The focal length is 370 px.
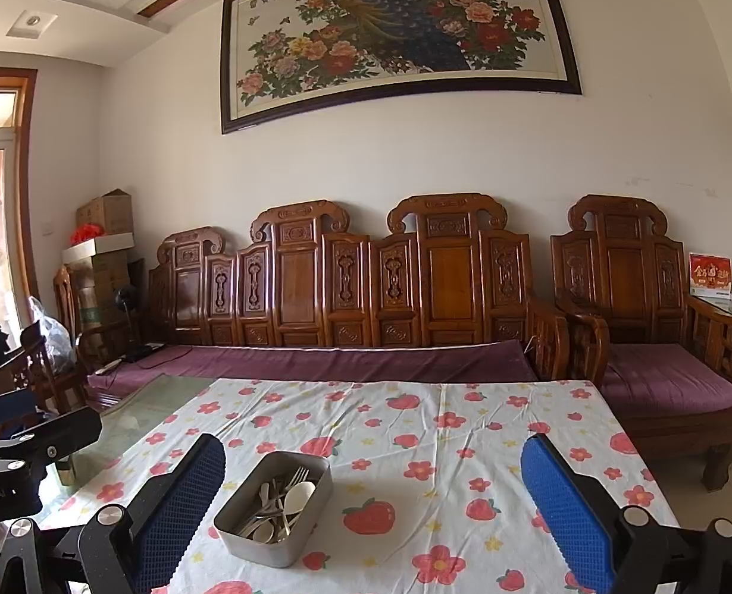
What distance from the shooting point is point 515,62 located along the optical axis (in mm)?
1341

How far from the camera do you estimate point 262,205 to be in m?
1.81

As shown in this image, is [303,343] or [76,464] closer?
[76,464]

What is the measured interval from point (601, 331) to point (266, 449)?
921 millimetres

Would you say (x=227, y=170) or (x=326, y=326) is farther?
(x=227, y=170)

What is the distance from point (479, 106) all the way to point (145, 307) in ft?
7.14

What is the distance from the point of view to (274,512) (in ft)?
1.53

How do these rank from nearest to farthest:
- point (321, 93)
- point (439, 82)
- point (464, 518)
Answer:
1. point (464, 518)
2. point (439, 82)
3. point (321, 93)

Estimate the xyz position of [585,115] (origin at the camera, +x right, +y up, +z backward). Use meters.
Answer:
(0.990, 0.872, -1.319)

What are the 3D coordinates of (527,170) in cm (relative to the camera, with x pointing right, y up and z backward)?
(70.8, 57.7, -145.4)

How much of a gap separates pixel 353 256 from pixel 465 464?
3.932 ft

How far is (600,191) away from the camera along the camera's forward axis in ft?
4.49

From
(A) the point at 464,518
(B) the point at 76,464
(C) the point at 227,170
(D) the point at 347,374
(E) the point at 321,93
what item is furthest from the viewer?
(C) the point at 227,170

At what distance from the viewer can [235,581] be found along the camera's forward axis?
35.6 cm

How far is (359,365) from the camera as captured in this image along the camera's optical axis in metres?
1.38

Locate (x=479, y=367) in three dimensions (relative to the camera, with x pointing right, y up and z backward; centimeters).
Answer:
(40.4, -24.7, -124.5)

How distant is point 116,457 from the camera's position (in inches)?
25.39

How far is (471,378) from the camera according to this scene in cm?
117.0

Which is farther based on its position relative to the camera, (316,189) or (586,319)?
(316,189)

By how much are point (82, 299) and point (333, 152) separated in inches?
66.37

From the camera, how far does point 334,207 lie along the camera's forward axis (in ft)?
5.51

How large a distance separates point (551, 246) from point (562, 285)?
0.579ft

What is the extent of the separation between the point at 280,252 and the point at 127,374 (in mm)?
964
